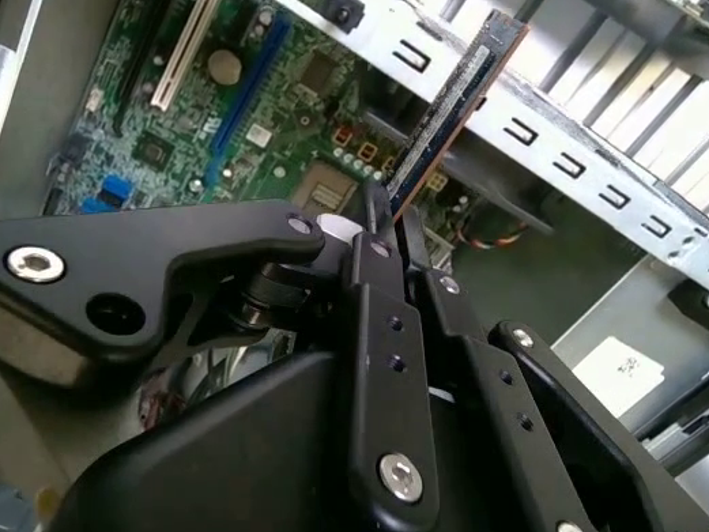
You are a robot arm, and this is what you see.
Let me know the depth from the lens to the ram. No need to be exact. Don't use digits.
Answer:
one hundred thirty-six millimetres
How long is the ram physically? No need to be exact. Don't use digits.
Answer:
fifty-four millimetres
